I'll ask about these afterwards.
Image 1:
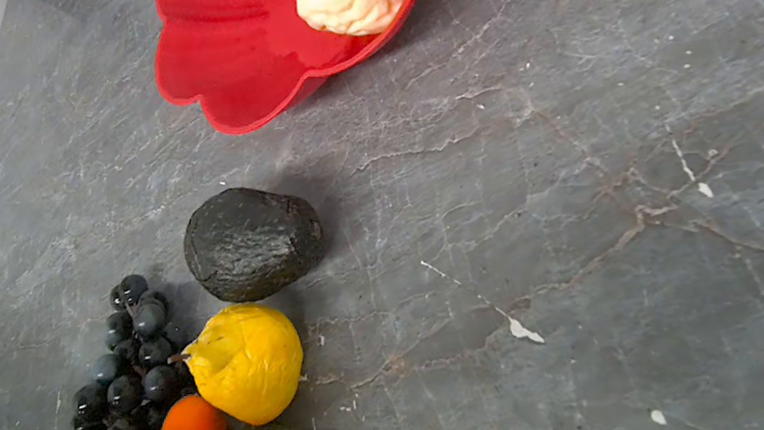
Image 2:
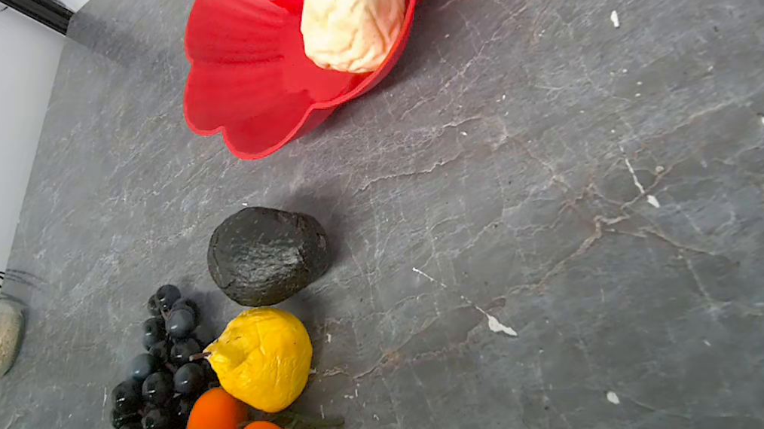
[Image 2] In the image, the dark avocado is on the left.
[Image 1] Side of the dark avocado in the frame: left.
